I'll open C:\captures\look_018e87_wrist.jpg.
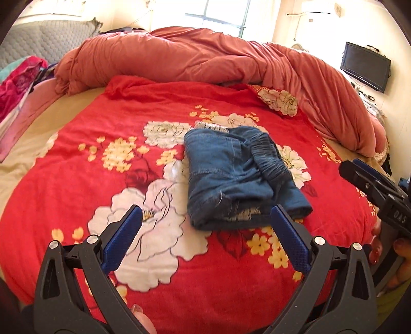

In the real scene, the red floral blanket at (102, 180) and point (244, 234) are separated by 21 cm, point to point.
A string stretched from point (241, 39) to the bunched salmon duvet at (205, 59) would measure 26 cm.
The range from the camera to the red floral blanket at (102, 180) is 20 cm.
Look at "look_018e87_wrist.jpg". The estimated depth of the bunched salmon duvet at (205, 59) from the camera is 51 cm.
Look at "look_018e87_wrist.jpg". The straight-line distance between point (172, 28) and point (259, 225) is 83 cm.
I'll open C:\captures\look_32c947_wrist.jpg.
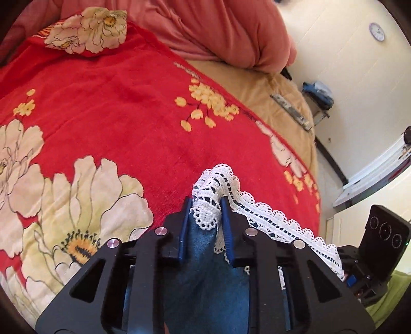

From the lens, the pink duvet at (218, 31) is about 26 cm away.
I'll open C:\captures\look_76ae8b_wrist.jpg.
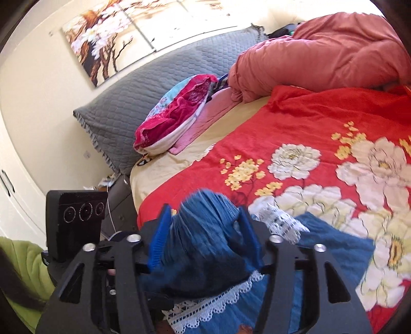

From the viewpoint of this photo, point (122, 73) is 100 cm away.
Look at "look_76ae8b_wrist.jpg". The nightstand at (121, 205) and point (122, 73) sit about 105 cm from each other.
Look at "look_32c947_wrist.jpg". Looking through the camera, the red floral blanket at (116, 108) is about 15 cm away.
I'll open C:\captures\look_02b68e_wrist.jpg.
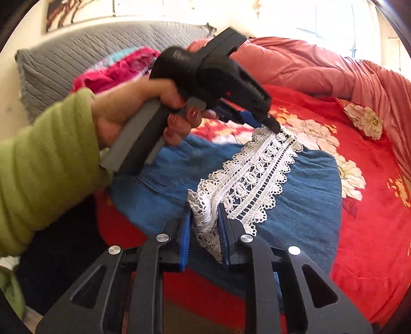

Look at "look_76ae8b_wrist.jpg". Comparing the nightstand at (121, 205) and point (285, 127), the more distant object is the nightstand at (121, 205).
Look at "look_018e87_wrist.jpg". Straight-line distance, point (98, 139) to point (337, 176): 57 cm.
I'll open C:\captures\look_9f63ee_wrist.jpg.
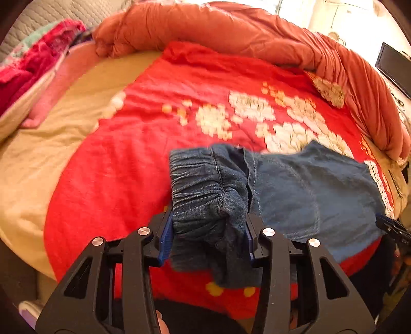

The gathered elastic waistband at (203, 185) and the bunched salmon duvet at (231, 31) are 58 cm apart.
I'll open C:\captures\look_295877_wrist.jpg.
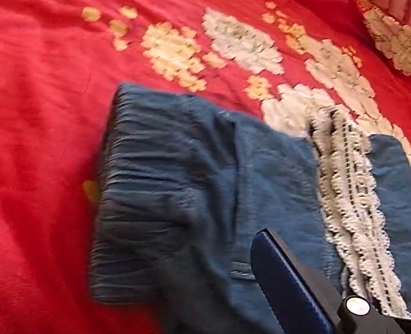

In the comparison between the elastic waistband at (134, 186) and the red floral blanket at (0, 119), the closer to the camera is the elastic waistband.
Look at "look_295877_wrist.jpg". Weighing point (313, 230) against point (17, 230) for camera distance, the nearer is point (17, 230).
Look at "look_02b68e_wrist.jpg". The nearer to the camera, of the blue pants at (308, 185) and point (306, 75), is the blue pants at (308, 185).
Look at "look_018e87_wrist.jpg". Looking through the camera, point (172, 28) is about 53 cm away.
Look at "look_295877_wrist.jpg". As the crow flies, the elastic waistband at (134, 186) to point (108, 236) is 3 cm.
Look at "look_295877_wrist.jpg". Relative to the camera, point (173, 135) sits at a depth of 16 cm.
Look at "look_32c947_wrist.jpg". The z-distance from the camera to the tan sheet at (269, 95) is 41 cm.
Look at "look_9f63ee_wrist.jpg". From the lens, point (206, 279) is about 12 cm away.
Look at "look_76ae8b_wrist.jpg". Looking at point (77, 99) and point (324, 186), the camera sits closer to point (324, 186).
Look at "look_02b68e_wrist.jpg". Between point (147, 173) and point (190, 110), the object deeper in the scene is point (147, 173).
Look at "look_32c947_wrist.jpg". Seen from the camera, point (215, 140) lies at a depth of 19 cm.
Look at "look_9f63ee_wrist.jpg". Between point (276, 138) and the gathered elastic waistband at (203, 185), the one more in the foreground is the gathered elastic waistband at (203, 185).
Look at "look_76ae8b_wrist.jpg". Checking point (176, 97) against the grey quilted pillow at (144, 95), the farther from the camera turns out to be the grey quilted pillow at (144, 95).
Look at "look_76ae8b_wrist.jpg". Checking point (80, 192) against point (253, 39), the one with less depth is point (80, 192).
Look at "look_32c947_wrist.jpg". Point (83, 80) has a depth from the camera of 15 cm.
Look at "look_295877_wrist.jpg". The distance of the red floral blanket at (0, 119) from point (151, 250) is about 12 cm.
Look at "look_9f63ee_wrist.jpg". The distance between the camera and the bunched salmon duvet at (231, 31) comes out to 41 cm.
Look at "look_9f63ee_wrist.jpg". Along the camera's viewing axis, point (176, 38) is 45 cm out.
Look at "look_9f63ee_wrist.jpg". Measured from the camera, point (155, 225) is 8 cm away.
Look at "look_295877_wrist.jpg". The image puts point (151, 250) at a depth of 14 cm.
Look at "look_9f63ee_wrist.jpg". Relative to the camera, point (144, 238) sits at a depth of 7 cm.
